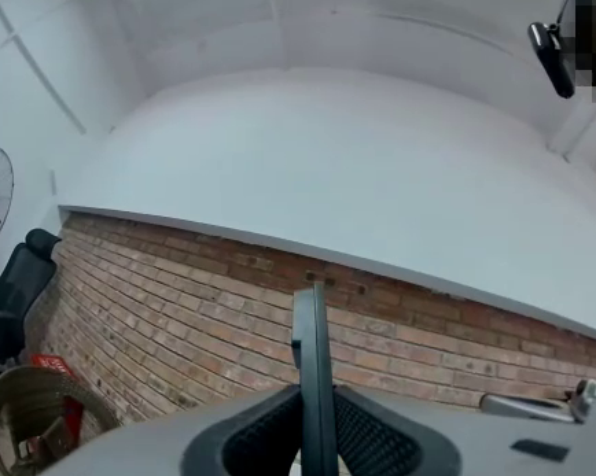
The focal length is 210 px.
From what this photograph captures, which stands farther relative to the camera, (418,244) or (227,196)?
(227,196)

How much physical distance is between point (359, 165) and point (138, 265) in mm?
1132

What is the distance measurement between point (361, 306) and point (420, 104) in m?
1.269

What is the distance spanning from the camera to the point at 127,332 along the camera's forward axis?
722 mm

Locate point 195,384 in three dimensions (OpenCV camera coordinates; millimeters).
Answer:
(-379, 504, 580)

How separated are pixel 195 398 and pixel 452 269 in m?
0.978

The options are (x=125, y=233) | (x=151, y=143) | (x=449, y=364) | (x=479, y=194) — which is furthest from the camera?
(x=151, y=143)

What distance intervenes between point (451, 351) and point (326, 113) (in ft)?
4.115

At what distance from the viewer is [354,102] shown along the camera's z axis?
1.128 m

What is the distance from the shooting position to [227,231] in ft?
2.535

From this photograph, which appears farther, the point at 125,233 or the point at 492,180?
the point at 125,233

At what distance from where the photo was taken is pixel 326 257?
0.691m

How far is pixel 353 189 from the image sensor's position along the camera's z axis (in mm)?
757

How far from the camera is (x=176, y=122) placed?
1.350 m

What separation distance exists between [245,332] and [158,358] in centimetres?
39.4

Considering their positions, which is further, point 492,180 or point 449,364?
point 492,180

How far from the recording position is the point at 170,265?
870mm

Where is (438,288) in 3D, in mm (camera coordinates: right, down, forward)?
(474, 155, 590)

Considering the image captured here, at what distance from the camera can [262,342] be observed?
25.15 inches

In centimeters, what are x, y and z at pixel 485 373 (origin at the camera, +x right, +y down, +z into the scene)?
(65.2, 44.0, 44.8)

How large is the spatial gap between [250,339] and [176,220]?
589 mm

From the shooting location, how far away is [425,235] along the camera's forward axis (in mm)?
622

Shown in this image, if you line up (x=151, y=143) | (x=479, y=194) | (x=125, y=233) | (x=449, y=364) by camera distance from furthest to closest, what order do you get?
(x=151, y=143) > (x=125, y=233) > (x=479, y=194) > (x=449, y=364)
